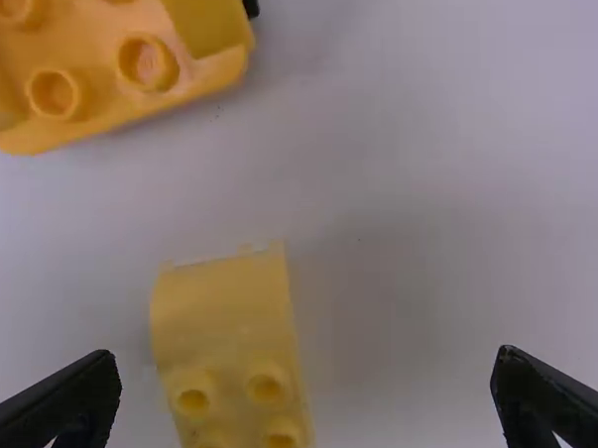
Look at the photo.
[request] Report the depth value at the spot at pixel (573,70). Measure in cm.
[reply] 9.1 centimetres.
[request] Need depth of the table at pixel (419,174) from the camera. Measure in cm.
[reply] 9.5 centimetres.
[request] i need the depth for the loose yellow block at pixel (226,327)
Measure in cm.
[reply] 8.3 centimetres.
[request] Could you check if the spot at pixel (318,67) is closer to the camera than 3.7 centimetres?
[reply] No.
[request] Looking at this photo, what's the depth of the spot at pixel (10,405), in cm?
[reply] 6.6 centimetres.
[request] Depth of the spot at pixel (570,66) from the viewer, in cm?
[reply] 9.0 centimetres.
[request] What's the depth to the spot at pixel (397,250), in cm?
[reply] 10.0 centimetres.
